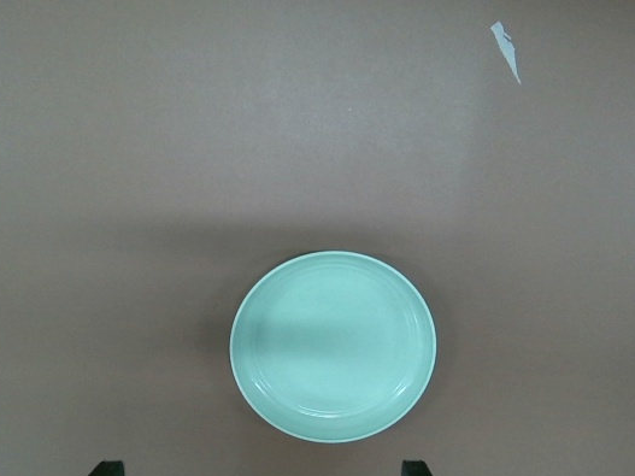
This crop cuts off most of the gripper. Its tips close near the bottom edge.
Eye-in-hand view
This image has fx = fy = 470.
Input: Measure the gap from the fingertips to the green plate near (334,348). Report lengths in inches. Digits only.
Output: 12.2
